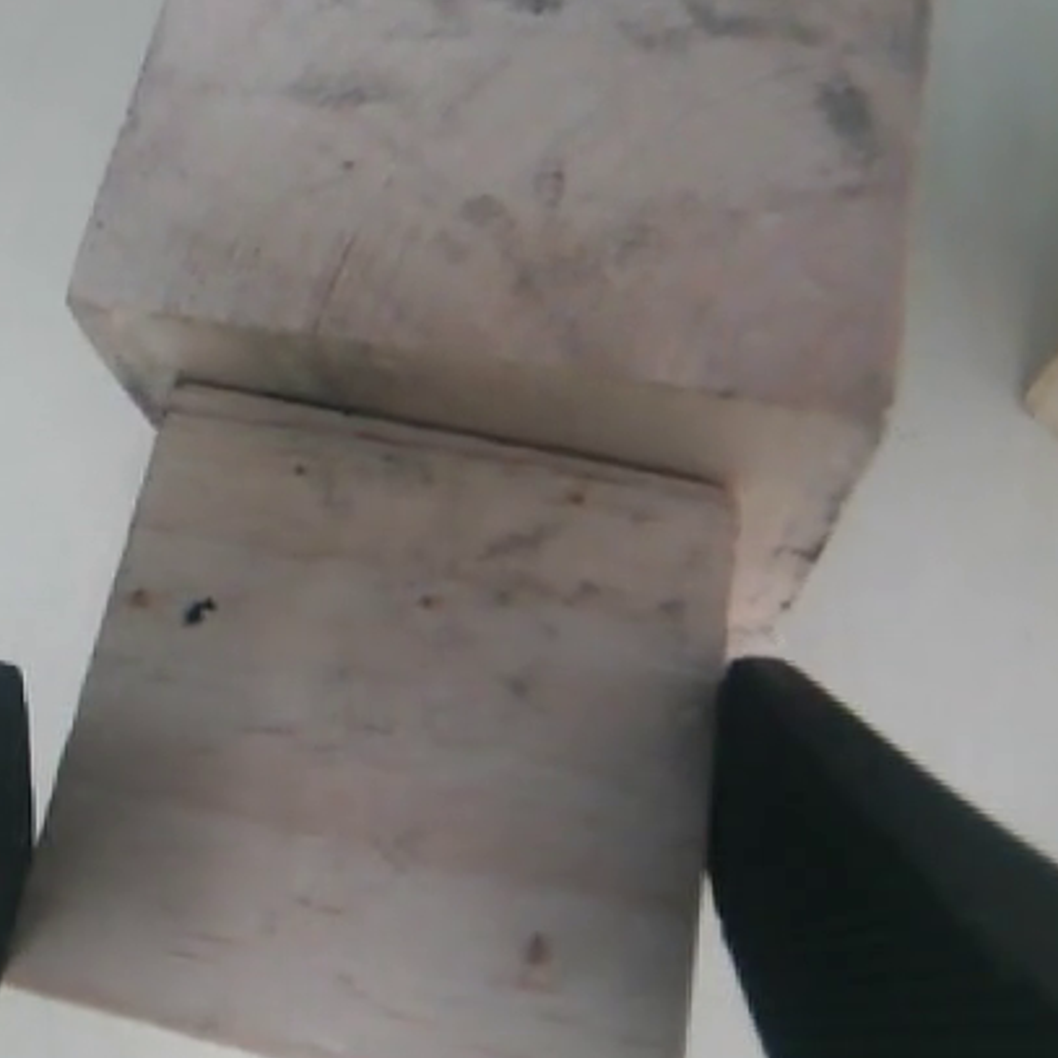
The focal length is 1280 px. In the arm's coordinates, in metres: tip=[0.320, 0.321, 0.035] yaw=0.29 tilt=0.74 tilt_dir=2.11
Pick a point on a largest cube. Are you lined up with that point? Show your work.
Largest cube: at (552, 113)
Where the gripper would land if lowered straight down: (382, 762)
Offset right in the picture ≈ 0.019 m
Offset up in the picture ≈ 0.056 m
Picture right, in the arm's axes = (cos(yaw), sin(yaw)) = (cos(0.29), sin(0.29)) = (0.958, 0.286)
Picture up, in the arm's axes = (-sin(yaw), cos(yaw)) = (-0.286, 0.958)
Move = offset right × picture right + offset up × picture up = 0.019 × (0.958, 0.286) + 0.056 × (-0.286, 0.958) = (0.002, 0.059) m
Goal = tip + move = (0.320, 0.321) + (0.002, 0.059) = (0.322, 0.380) m
Distance to move = √(0.002² + 0.059²) = 0.059 m
Lined up (within 0.02 m)? 0.059 ≥ 0.02, so no
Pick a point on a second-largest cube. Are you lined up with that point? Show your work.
Second-largest cube: at (396, 791)
Where the gripper would land if lowered straight down: (382, 762)
Offset right in the picture ≈ 0.002 m
Offset up in the picture ≈ -0.003 m
Picture right, in the arm's axes = (cos(yaw), sin(yaw)) = (cos(0.29), sin(0.29)) = (0.958, 0.286)
Picture up, in the arm's axes = (-sin(yaw), cos(yaw)) = (-0.286, 0.958)
Move = offset right × picture right + offset up × picture up = 0.002 × (0.958, 0.286) + (-0.003) × (-0.286, 0.958) = (0.003, -0.002) m
Goal = tip + move = (0.320, 0.321) + (0.003, -0.002) = (0.323, 0.319) m
Distance to move = √(0.003² + (-0.002)²) = 0.004 m
Lined up (within 0.02 m)? 0.004 < 0.02, so yes
